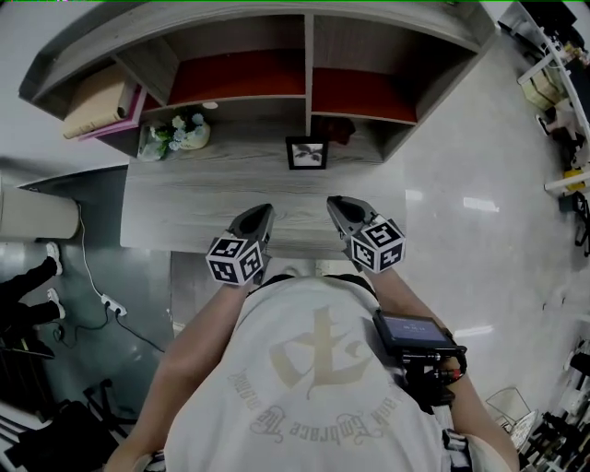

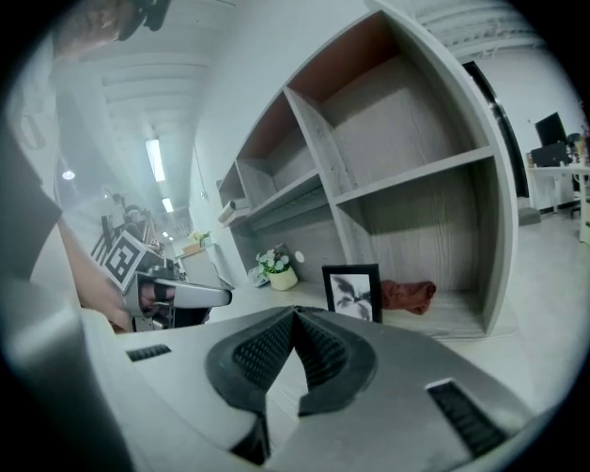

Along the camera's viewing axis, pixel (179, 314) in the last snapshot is 0.147 meters out.
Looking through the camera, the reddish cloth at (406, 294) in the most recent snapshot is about 0.258 meters away.
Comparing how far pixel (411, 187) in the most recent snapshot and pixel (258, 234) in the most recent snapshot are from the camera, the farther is pixel (258, 234) in the most recent snapshot.
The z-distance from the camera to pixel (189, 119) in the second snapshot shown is 1.321 meters.
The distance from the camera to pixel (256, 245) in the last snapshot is 0.794 meters.
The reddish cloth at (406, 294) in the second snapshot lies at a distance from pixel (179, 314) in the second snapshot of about 0.427 meters.
